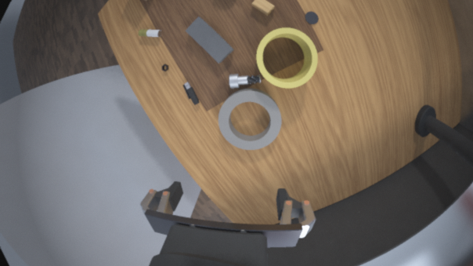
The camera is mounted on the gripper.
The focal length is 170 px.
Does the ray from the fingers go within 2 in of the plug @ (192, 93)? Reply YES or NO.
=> NO
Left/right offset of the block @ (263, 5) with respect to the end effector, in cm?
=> 3.6 to the right
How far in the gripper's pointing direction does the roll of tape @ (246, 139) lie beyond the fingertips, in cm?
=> 18.2
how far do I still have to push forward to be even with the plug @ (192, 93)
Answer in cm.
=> 18.8
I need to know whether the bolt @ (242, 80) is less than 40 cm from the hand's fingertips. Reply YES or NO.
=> YES
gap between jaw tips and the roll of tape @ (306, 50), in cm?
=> 24.0
